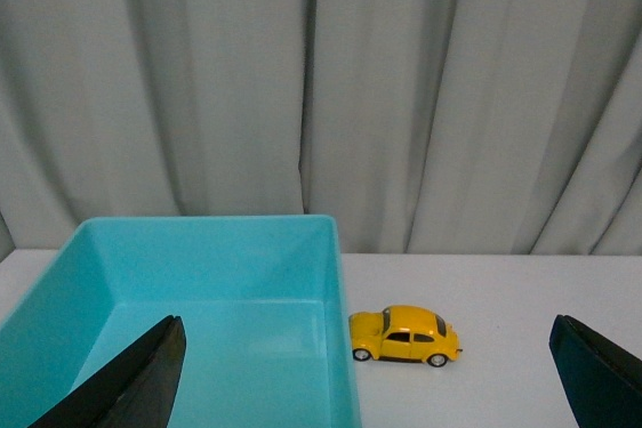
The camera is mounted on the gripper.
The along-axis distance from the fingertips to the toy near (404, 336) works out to 22 centimeters.
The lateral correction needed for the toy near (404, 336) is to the right.
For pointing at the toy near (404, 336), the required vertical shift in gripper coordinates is down.
